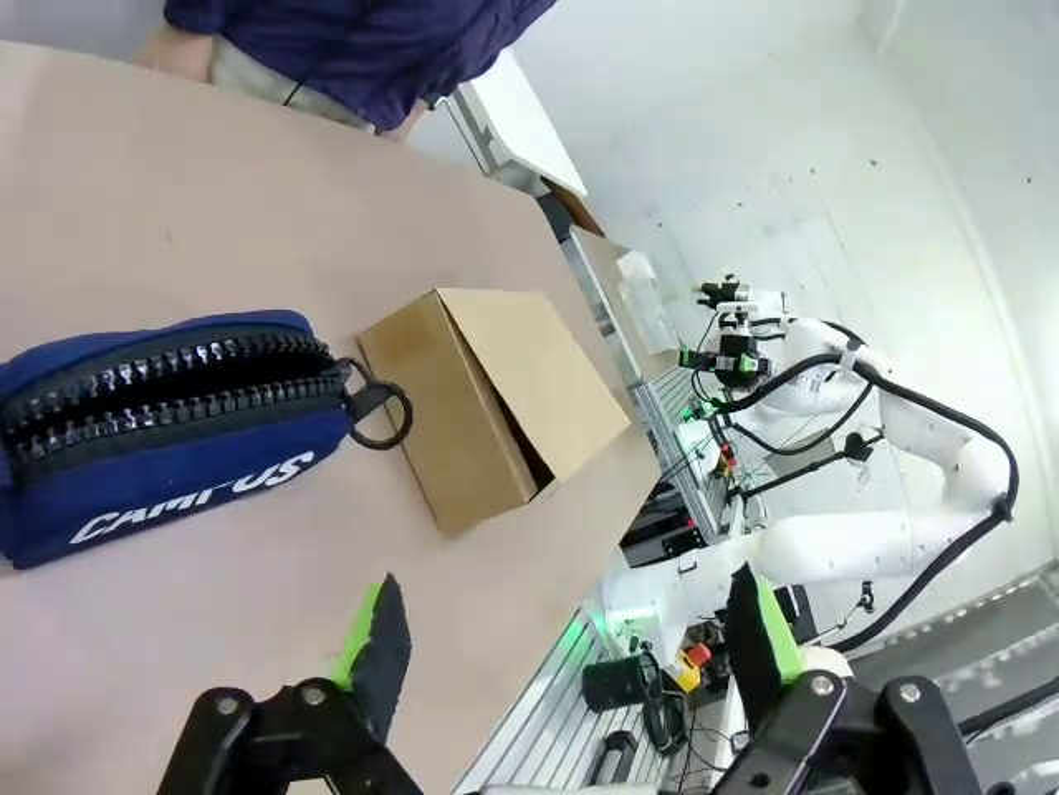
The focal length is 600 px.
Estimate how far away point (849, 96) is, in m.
2.747
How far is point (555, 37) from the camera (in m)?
2.061
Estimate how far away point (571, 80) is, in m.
2.468
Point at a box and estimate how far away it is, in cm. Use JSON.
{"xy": [513, 404], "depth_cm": 45.8}
